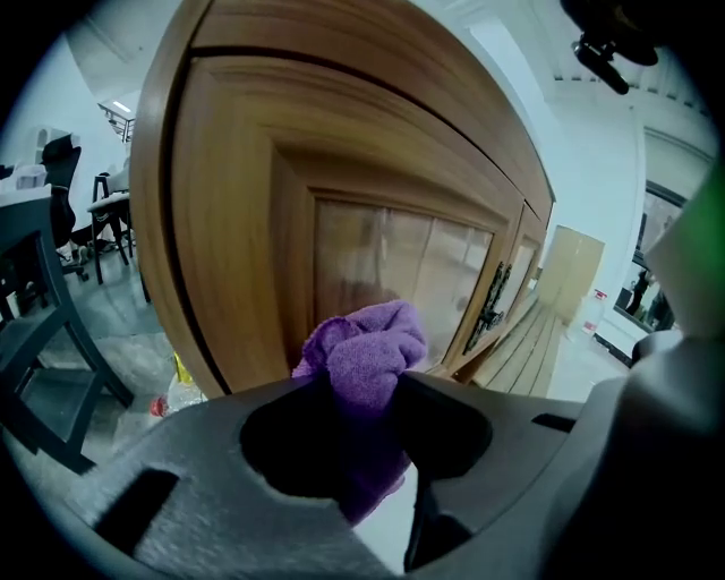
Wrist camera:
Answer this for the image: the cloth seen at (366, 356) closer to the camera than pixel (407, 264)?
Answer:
yes
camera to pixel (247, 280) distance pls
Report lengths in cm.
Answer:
5.6 centimeters
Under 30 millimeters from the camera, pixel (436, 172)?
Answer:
no
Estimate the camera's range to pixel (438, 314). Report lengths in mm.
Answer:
147 millimeters
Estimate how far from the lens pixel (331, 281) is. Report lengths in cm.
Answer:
8.0 centimeters
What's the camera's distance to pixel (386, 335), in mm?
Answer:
89 millimeters
